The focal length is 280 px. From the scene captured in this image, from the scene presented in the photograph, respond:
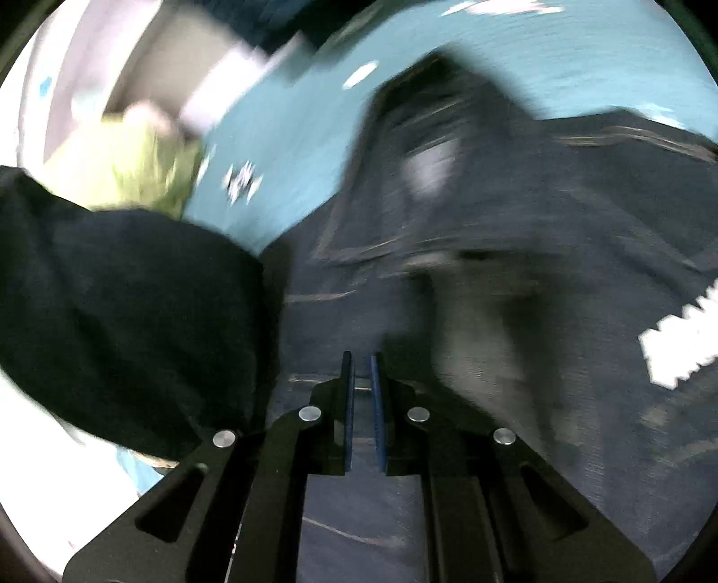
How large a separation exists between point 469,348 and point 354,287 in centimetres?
9.6

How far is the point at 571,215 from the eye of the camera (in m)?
0.123

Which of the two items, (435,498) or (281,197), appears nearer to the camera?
(435,498)

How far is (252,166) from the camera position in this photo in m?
0.394

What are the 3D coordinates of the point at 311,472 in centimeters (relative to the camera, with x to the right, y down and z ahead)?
(-1.4, 5.2, 6.8)

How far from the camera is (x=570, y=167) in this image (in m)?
0.130

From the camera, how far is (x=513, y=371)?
0.126 metres

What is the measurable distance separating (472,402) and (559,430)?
56mm

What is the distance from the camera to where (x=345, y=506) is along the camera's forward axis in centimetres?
16.5

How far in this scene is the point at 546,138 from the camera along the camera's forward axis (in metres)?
0.142

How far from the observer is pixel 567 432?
104 mm

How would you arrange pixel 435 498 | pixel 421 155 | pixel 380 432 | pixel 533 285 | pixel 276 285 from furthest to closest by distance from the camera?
pixel 276 285 → pixel 421 155 → pixel 533 285 → pixel 380 432 → pixel 435 498

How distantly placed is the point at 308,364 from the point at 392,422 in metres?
0.146

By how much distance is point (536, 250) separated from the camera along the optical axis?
13.2 centimetres

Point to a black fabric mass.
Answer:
(126, 314)

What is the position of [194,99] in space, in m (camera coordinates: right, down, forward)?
(-0.507, -0.596, 0.581)

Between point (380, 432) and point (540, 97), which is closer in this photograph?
point (380, 432)

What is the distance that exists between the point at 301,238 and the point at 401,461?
22.0 cm
